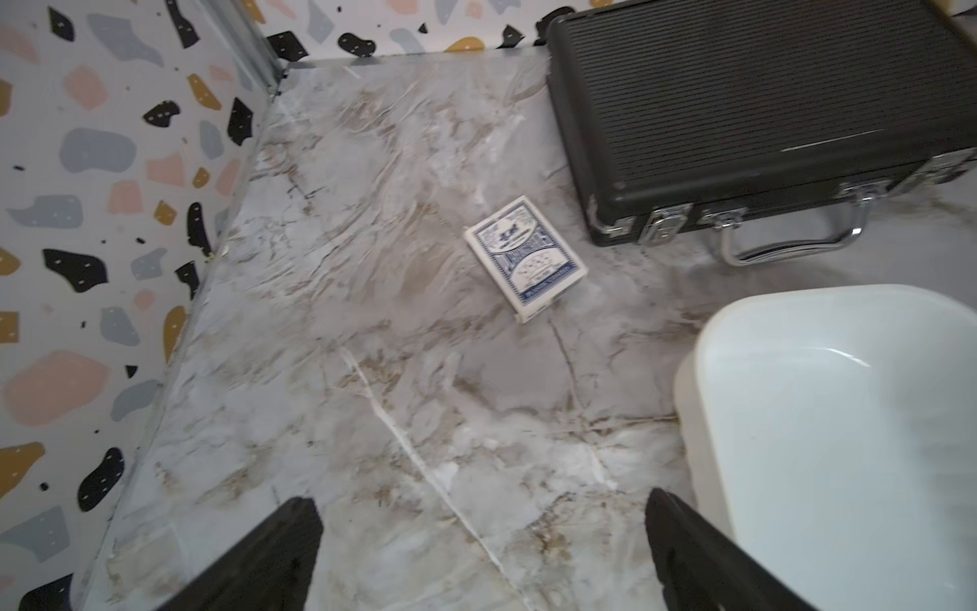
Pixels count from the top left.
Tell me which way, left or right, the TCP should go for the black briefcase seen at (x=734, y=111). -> right
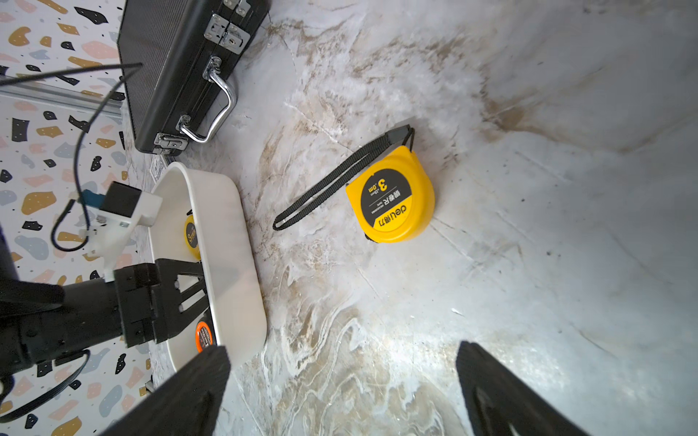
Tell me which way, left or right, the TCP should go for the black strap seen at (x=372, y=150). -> right
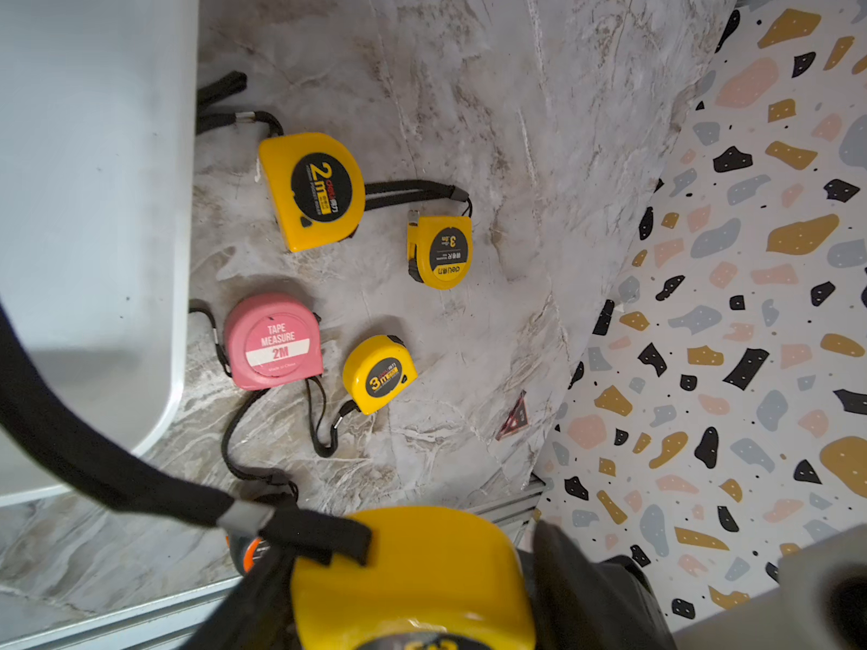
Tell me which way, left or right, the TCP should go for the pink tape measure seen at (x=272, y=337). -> left
